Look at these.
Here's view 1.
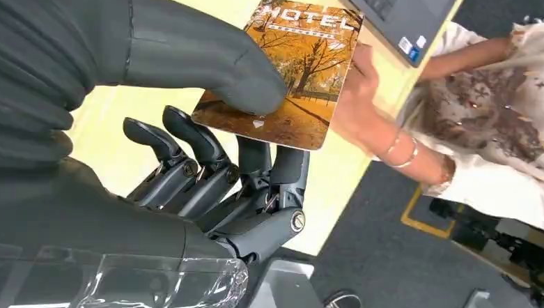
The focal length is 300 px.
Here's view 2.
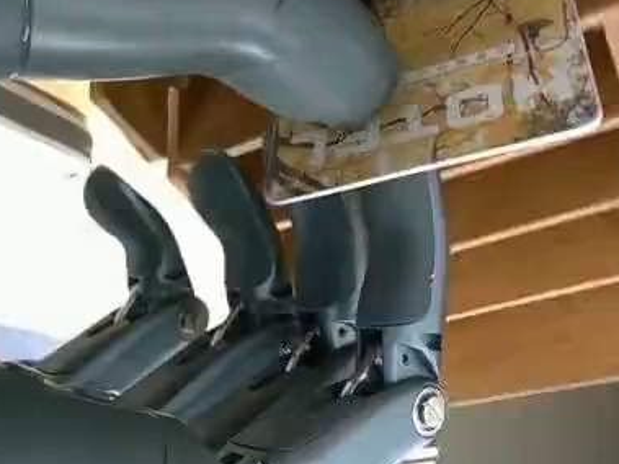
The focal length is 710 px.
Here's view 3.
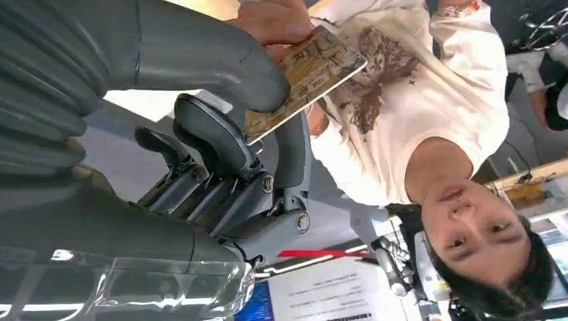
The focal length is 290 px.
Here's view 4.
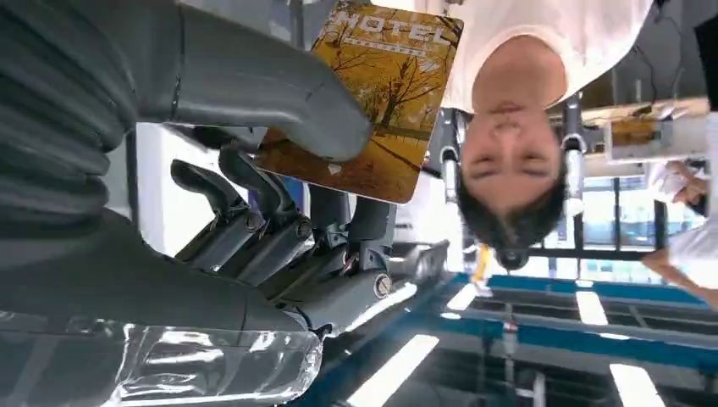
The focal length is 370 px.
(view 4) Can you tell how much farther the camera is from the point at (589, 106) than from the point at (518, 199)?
Around 1620 mm.
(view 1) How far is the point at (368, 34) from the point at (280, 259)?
Around 1187 mm.
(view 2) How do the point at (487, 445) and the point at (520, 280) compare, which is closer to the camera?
The point at (520, 280).
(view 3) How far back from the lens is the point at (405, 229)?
Around 1868 mm.
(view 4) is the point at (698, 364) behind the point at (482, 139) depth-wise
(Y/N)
Y.
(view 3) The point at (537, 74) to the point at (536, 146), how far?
Around 489 mm.
